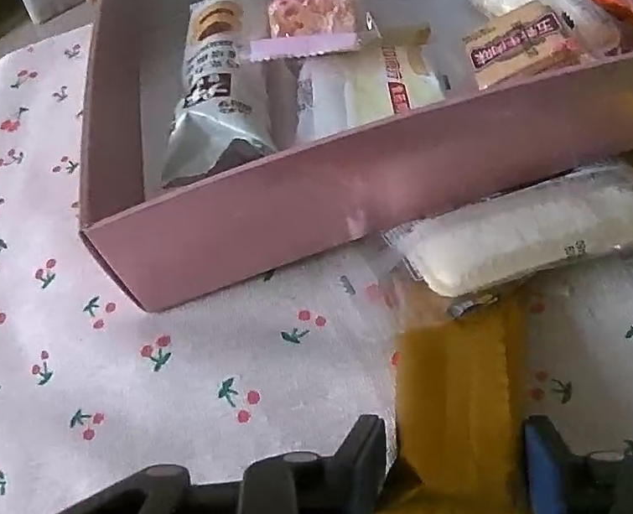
Distance from the mustard-yellow packet at (459, 387) to the white cracker pack at (534, 236)? (Unit: centimeters) Answer in JSON.
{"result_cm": 6.1}
Give me the depth of the surface at (241, 236). (Unit: centimeters) Answer in JSON.
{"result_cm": 18.8}
Work out whether the pink box at (375, 194) or the surface at (9, 95) is the more distant one. Answer in JSON.
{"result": "surface at (9, 95)"}
Find the real distance, not the image one, between the pink box at (375, 194) and the surface at (9, 95). (Unit: centimeters) Answer in JSON.
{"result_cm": 23.4}
what is distance of the mustard-yellow packet at (459, 387) to the camera
(Unit: centimeters) Answer in JSON.
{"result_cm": 14.5}
Find out if the white cracker pack at (534, 236) is farther than 40 cm from the camera
Answer in JSON.
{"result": false}
which is deeper the surface at (2, 434) or the surface at (285, 104)
Answer in JSON.
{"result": "surface at (285, 104)"}
